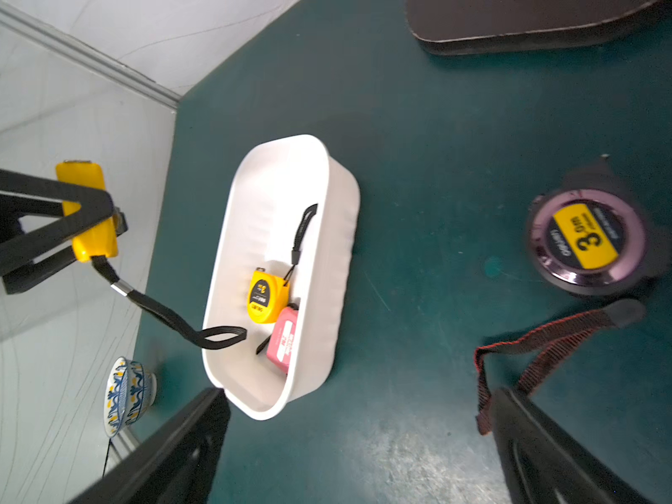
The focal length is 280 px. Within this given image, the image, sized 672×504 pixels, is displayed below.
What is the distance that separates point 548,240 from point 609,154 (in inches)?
3.08

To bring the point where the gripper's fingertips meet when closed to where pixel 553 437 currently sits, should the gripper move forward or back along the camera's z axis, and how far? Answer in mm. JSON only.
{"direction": "back", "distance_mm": 26}

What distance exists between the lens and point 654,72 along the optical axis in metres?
0.16

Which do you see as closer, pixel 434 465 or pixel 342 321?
pixel 434 465

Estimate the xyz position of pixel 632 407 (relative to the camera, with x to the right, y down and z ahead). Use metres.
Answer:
(0.164, 0.080, 0.149)

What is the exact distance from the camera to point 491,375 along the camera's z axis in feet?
0.64

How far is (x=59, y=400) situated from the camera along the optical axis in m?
0.61

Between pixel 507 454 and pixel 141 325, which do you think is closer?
pixel 507 454

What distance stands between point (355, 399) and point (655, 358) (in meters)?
0.21

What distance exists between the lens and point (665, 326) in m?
0.14

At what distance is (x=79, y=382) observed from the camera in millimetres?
634

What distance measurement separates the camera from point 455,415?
0.681 feet

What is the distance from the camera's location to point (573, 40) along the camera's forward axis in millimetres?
188

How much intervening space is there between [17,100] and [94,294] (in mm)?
365

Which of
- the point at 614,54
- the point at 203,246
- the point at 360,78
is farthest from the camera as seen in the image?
the point at 203,246

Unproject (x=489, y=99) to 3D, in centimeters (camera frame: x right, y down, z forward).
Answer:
(13.0, -12.0, 22.9)

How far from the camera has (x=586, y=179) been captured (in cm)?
14.8

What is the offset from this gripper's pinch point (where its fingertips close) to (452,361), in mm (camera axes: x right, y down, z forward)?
(84, 30, 119)

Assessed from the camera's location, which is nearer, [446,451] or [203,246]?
[446,451]

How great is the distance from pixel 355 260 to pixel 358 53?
24.5 centimetres

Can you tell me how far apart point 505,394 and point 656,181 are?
0.17m

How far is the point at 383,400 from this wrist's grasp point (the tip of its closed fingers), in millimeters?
171

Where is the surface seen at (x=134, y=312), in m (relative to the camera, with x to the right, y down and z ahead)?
(-0.470, 0.131, 0.695)

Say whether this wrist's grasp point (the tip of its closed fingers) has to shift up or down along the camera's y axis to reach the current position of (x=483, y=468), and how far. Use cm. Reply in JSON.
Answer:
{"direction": "down", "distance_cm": 8.9}

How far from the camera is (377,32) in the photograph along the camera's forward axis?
0.33 m

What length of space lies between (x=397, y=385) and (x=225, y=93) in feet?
1.99

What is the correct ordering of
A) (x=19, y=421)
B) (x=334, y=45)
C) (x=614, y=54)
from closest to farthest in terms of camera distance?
(x=614, y=54), (x=334, y=45), (x=19, y=421)
